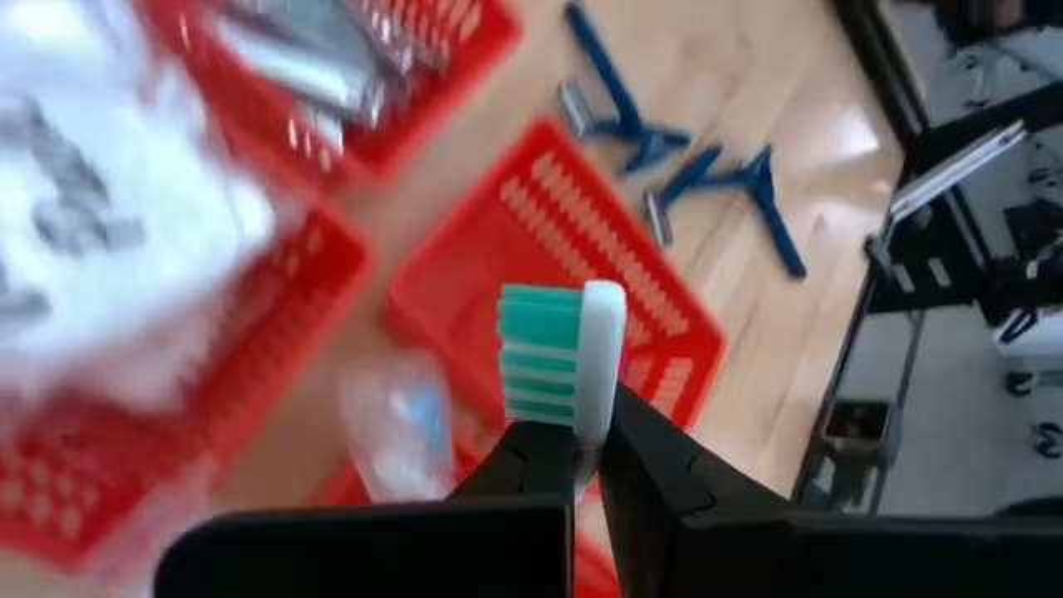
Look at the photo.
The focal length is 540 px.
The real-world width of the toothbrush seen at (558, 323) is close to 0.02 m.
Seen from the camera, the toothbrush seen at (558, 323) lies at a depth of 0.08 m.
